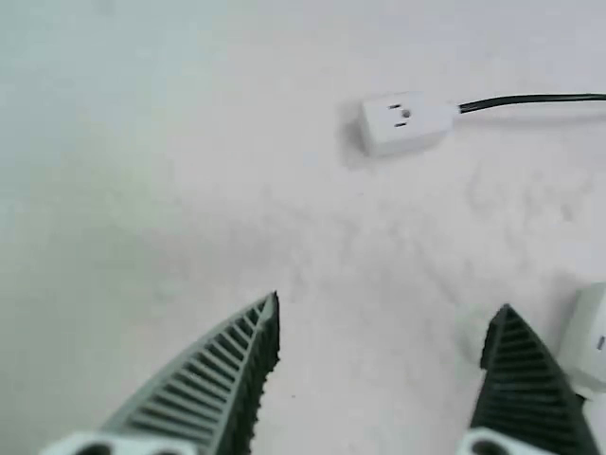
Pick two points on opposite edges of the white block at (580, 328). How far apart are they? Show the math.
Actual size ≈ 4.9 cm
Endpoints: (580, 292), (580, 388)
Size in the image = 388 − 292 = 96 px
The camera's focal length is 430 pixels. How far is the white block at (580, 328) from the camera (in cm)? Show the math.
Depth = focal length × actual size ÷ size in the image = 430 × 4.9 ÷ 96 = 21.9 cm
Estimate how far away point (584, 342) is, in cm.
22.4
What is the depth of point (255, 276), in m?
0.243
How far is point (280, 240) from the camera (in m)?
0.248
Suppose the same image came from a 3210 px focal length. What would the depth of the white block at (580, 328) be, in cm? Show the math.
Depth = focal length × actual size ÷ size in the image = 3210 × 4.9 ÷ 96 = 163.8 cm
